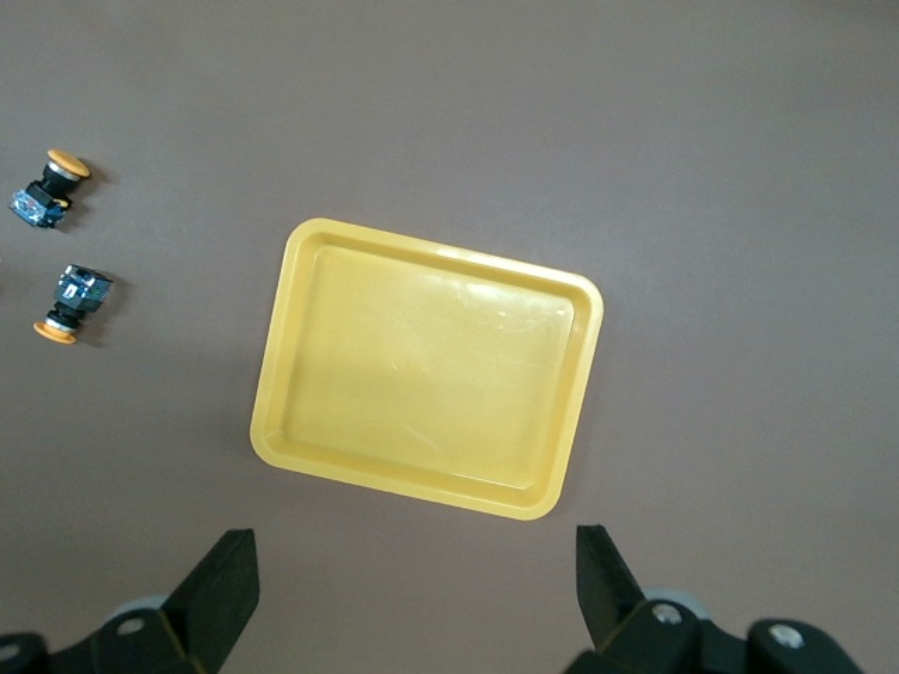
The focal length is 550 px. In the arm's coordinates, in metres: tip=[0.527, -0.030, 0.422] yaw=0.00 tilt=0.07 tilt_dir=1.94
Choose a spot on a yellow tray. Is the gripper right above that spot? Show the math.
Yellow tray: pixel (422, 365)
Going straight down, the gripper lands at: (450, 376)
Offset right in the picture: about -0.030 m
Offset up in the picture: about 0.012 m
Picture right, in the arm's axes = (cos(yaw), sin(yaw)) = (cos(0.00), sin(0.00)) = (1.000, 0.000)
Picture up, in the arm's axes = (-sin(yaw), cos(yaw)) = (0.000, 1.000)
Move = offset right * picture right + offset up * picture up = -0.030 * (1.000, 0.000) + 0.012 * (0.000, 1.000) = (-0.030, 0.012) m
New position = tip + move = (0.527, -0.030) + (-0.030, 0.012) = (0.497, -0.018) m
Length of the move = sqrt((-0.030)^2 + 0.012^2) = 0.032 m
Lined up (within 0.02 m)? 0.032 >= 0.02, so no
